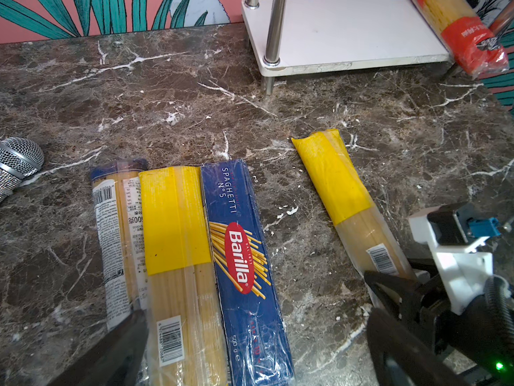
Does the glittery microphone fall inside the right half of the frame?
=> no
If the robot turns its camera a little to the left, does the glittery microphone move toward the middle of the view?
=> yes
